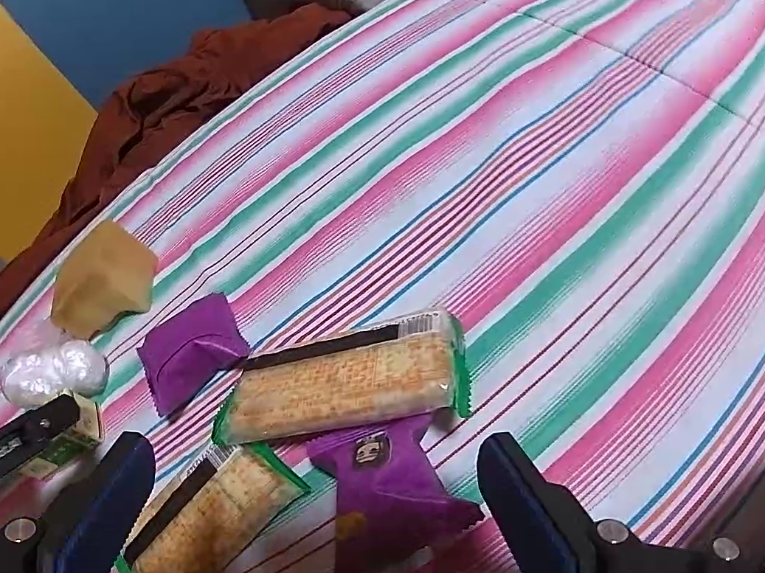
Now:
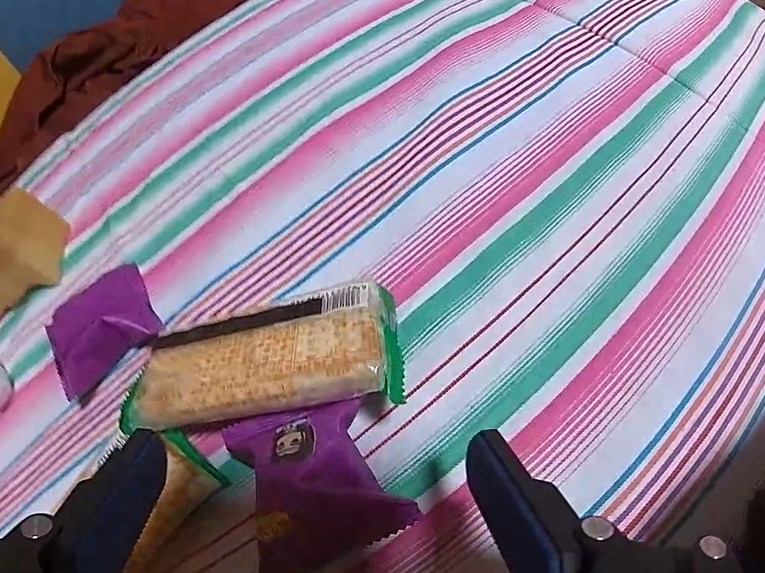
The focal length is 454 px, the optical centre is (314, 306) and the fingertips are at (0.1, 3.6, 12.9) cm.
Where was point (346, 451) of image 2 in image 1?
[418, 460]
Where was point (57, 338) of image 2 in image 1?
[149, 360]
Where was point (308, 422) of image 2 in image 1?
[385, 434]
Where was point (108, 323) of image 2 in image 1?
[199, 346]
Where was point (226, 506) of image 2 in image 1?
[307, 511]
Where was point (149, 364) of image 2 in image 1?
[240, 384]
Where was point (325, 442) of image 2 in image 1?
[400, 452]
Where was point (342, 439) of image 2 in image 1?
[415, 449]
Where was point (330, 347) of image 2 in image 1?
[406, 368]
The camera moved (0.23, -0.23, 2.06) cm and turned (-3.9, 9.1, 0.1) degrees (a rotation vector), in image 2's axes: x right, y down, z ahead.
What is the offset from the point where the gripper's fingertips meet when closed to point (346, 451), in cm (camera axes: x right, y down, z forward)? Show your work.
Match in image 1: (418, 460)
Lens distortion: too large to triangulate
Estimated depth ≈ 14.1 cm
Right of the camera ≈ 1.0 cm
Down from the camera ≈ 4.7 cm
From the fingertips = (right, down, depth) − fingertips = (1.0, 4.7, 14.1) − (0.1, 3.6, 12.9) = (0.9, 1.1, 1.2) cm
Would the fingertips close on that exact spot? maybe
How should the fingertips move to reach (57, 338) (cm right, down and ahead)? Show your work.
Match in image 1: (149, 360)
Lens distortion: too large to triangulate
Estimated depth ≈ 21.0 cm
Right of the camera ≈ -13.5 cm
Down from the camera ≈ 1.7 cm
From the fingertips = (right, down, depth) − fingertips = (-13.5, 1.7, 21.0) − (0.1, 3.6, 12.9) = (-13.6, -1.9, 8.1) cm
Would the fingertips close on that exact spot? no
